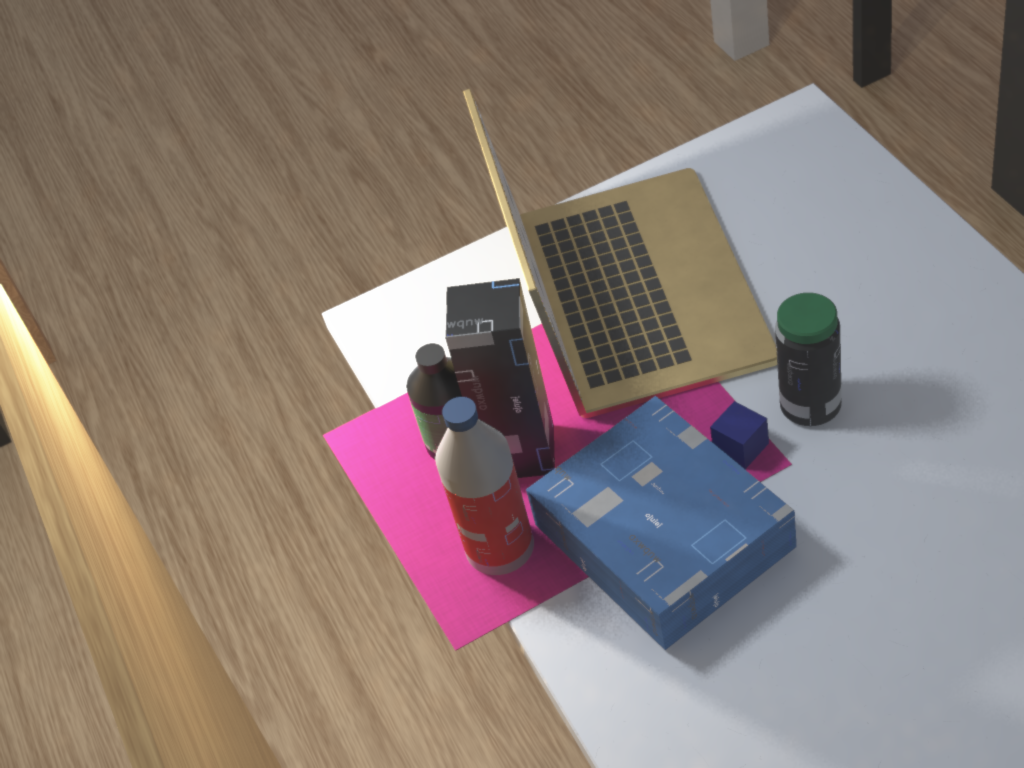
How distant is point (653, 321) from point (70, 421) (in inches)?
24.58

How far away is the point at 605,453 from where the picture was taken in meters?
1.549

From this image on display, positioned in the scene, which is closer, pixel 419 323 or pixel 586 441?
pixel 586 441

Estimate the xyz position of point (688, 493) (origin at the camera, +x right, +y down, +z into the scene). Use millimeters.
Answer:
(166, 103, 1501)

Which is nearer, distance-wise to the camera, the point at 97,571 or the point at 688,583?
the point at 97,571

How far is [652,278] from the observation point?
1761 millimetres

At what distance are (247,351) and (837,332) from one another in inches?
67.07

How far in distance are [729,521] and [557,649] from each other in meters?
0.200

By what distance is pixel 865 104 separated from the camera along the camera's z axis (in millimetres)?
3183

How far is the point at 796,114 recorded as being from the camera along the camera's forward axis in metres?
1.918

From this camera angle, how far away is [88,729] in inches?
99.46

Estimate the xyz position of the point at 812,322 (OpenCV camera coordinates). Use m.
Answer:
(0.285, -0.058, 1.510)

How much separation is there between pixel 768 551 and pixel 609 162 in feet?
5.963

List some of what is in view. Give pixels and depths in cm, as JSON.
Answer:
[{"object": "box", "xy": [662, 520], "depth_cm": 148.6}, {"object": "cube", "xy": [740, 433], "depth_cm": 156.3}]

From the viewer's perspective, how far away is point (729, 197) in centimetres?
184.4

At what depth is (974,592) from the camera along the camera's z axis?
1453 millimetres

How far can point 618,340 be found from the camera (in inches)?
67.28

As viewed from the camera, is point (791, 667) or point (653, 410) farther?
point (653, 410)
